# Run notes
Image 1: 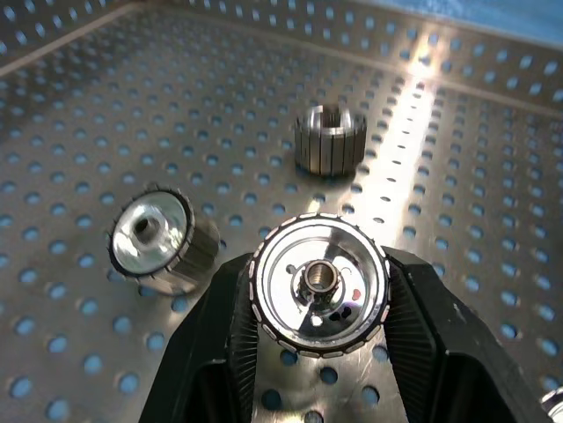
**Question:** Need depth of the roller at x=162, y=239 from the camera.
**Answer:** In camera coordinates, the roller at x=162, y=239 has a depth of 128 millimetres.

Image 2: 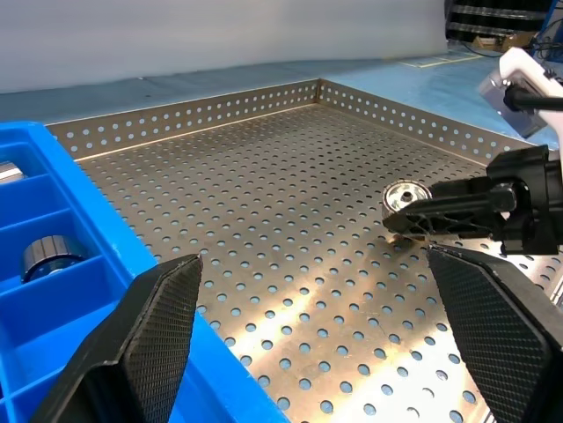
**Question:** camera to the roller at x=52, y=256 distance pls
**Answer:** The camera is separated from the roller at x=52, y=256 by 182 millimetres.

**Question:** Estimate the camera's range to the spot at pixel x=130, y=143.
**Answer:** The spot at pixel x=130, y=143 appears at a camera distance of 401 millimetres.

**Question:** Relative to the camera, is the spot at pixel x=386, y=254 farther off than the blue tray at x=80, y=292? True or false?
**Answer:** True.

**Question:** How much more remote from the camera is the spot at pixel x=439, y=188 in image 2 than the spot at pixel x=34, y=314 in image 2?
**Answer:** The depth of the spot at pixel x=439, y=188 in image 2 exceeds that of the spot at pixel x=34, y=314 in image 2 by 98 millimetres.

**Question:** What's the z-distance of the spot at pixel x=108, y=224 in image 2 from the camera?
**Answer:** Along the camera's viewing axis, the spot at pixel x=108, y=224 in image 2 is 185 millimetres out.

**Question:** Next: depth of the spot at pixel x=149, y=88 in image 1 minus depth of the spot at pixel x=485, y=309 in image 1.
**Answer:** Taking the spot at pixel x=485, y=309 in image 1 as the reference, the spot at pixel x=149, y=88 in image 1 is farther away by 89 millimetres.

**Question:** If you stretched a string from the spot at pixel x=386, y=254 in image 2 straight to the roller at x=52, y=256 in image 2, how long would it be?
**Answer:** From the spot at pixel x=386, y=254 in image 2 to the roller at x=52, y=256 in image 2 it is 226 millimetres.

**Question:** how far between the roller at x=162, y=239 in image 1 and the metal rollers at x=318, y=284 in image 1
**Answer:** Measured in 3D, the distance from the roller at x=162, y=239 in image 1 to the metal rollers at x=318, y=284 in image 1 is 64 millimetres.

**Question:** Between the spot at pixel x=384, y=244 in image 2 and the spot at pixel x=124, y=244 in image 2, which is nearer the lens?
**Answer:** Between the spot at pixel x=384, y=244 in image 2 and the spot at pixel x=124, y=244 in image 2, the nearer to the camera turns out to be the spot at pixel x=124, y=244 in image 2.

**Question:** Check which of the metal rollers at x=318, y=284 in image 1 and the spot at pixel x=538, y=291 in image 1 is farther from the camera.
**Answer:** From the camera's viewpoint, the farther of the metal rollers at x=318, y=284 in image 1 and the spot at pixel x=538, y=291 in image 1 is the spot at pixel x=538, y=291 in image 1.

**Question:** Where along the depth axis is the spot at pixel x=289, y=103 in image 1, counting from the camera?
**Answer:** From the lens, the spot at pixel x=289, y=103 in image 1 is about 232 millimetres away.

